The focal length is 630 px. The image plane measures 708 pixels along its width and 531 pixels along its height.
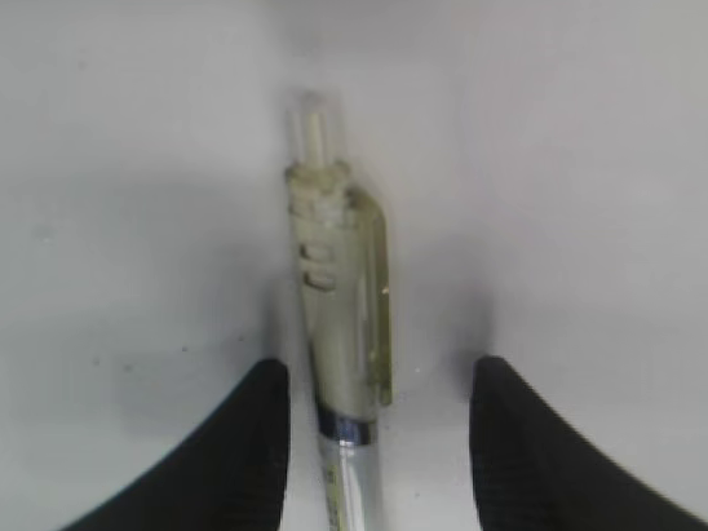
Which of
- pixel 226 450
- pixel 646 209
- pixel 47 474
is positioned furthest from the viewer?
pixel 47 474

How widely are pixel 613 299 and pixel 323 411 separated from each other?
5.7 cm

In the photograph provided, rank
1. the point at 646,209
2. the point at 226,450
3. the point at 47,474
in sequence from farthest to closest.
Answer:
the point at 47,474, the point at 646,209, the point at 226,450

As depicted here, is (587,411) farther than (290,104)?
Yes

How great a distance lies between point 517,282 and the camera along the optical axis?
11.5 cm

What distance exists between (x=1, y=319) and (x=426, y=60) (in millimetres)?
88

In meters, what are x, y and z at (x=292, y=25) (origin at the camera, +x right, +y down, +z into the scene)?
(-0.009, -0.037, 0.096)

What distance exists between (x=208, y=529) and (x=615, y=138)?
83 millimetres

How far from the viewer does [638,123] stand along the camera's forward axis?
10.2 centimetres

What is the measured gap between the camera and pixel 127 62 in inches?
3.87

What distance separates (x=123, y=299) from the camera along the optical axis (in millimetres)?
116

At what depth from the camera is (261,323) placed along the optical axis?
118 mm

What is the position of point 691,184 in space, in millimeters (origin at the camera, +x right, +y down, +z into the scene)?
(57, -14, 107)

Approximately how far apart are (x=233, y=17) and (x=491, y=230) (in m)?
0.055

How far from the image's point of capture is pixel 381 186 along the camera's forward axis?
0.107 meters

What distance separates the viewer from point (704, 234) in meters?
0.111

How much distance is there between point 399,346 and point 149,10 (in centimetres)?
7.1

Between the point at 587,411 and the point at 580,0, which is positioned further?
the point at 587,411

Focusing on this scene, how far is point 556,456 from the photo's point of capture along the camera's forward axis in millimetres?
84

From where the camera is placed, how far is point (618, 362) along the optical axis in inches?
4.82

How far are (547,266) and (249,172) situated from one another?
5.5 centimetres

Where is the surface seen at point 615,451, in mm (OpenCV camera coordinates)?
(54, 38, 132)

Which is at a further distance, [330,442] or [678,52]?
[330,442]
